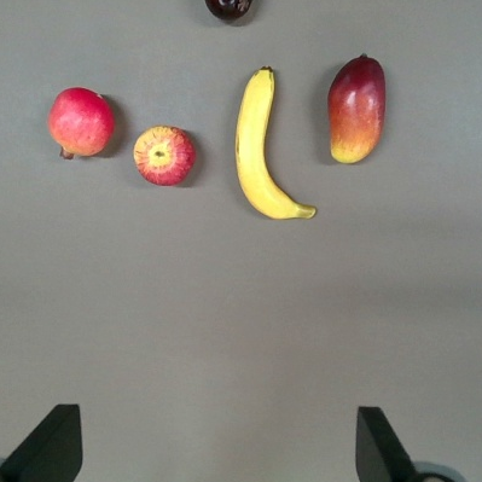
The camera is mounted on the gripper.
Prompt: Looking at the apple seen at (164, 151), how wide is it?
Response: Roughly 71 mm.

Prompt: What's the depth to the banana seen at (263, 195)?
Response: Roughly 580 mm.

